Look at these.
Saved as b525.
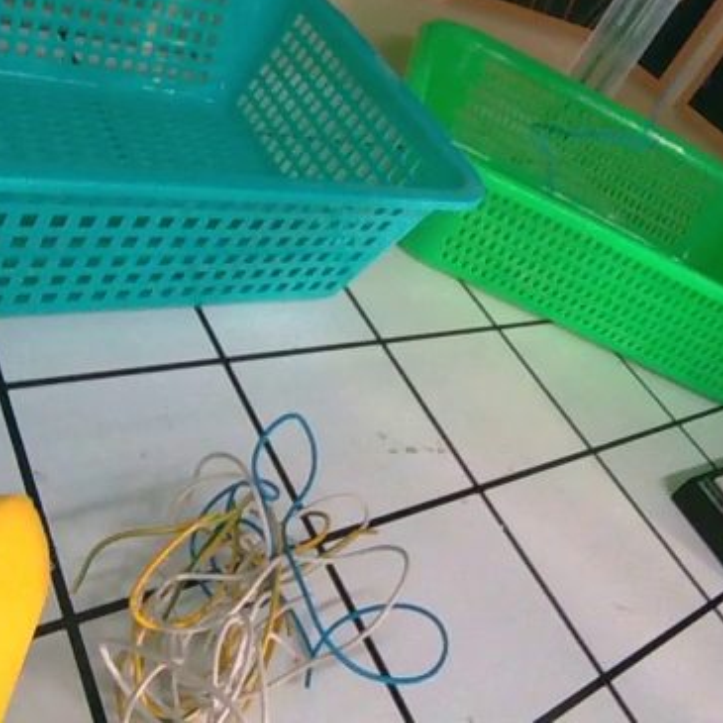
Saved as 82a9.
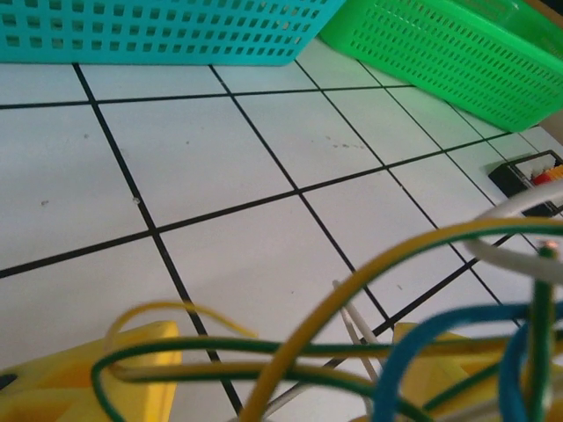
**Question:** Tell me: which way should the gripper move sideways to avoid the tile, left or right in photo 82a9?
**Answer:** Right

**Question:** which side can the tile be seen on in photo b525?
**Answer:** Right

